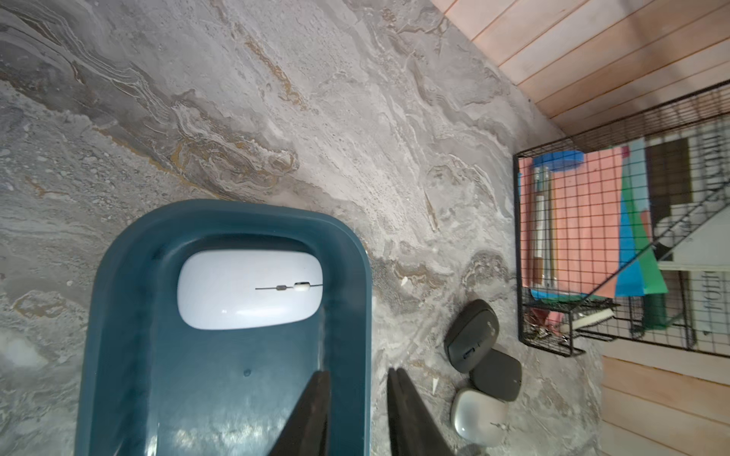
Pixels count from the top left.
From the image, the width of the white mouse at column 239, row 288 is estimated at 5.6 centimetres.
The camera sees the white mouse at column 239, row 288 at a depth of 19.5 centimetres.
